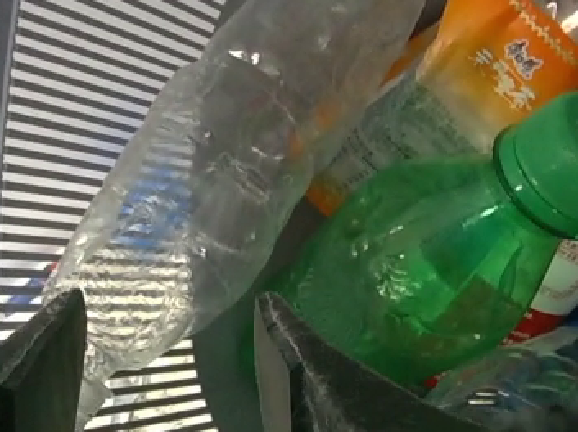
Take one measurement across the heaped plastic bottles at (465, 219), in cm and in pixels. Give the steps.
Real size ≈ 4.8 cm
Edge pixels: (409, 162), (536, 290)
Apparent size = √((536 − 409)² + (290 − 162)²) = 180 px
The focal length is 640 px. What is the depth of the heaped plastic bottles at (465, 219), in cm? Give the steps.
Depth = focal length × real size ÷ apparent size = 640 × 4.8 ÷ 180 = 17.1 cm
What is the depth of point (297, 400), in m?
0.090
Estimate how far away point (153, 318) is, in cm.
18.3
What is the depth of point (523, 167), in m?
0.154
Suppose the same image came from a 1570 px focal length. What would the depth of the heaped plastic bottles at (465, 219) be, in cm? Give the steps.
Depth = focal length × real size ÷ apparent size = 1570 × 4.8 ÷ 180 = 41.9 cm
